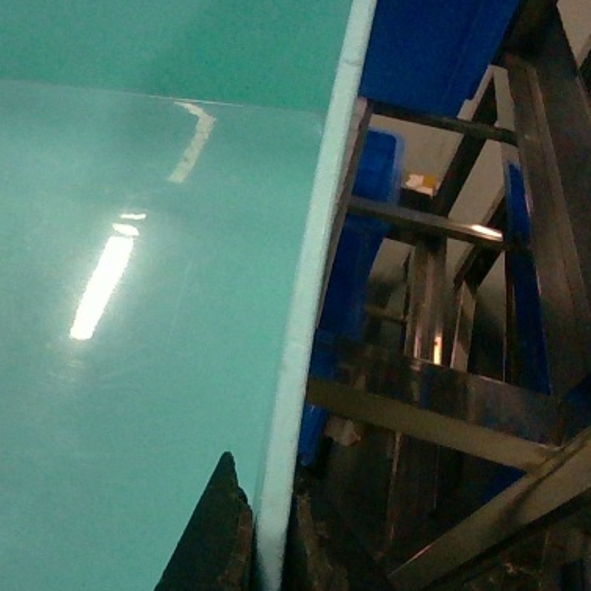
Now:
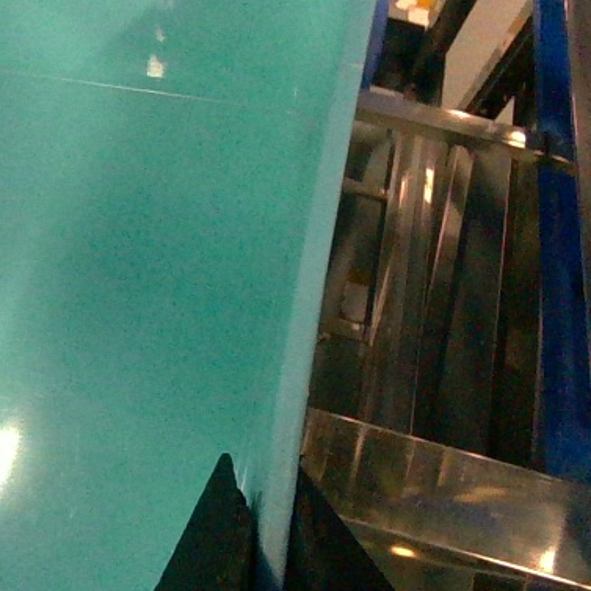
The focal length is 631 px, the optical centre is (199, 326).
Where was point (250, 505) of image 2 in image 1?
on the gripper
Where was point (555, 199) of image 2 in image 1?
[521, 281]
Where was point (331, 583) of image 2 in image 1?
on the gripper
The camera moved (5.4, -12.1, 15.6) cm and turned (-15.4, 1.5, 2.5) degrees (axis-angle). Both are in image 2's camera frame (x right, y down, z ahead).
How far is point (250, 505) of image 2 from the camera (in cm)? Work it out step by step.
In image 1: it moves with the camera, so can't triangulate
Estimated depth ~ 8.6 cm
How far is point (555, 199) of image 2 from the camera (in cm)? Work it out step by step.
In image 1: (521, 281)
Lens distortion: small
Corrected for the turn = (521, 281) rotated by (15.4, -1.5, -2.5) degrees = (513, 90)
Shift in y = 90 - 199 = -109 px
Pixels from centre = 90 - 326 = -236 px
Depth = (focal length * move down - pixels from centre * move ahead) / shift = (631 * (-12.1) - (-236) * 15.6) / (-109) = (-7635.1 - (-3681.6)) / (-109) = -3953.5 / (-109) = 36.3 cm
